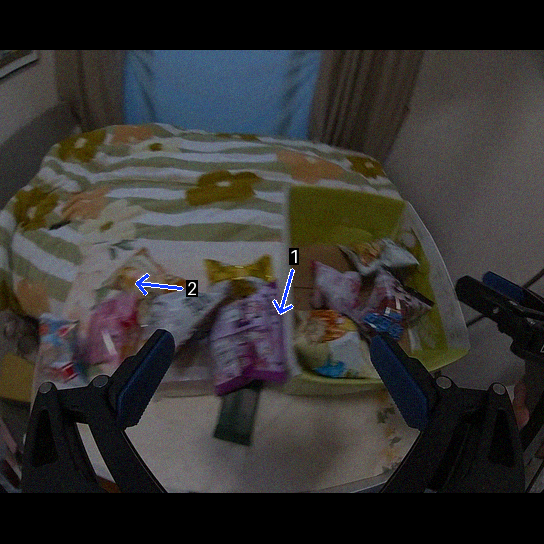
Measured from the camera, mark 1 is 0.285 metres away.
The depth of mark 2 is 0.308 metres.
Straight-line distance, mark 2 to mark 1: 0.216 metres.
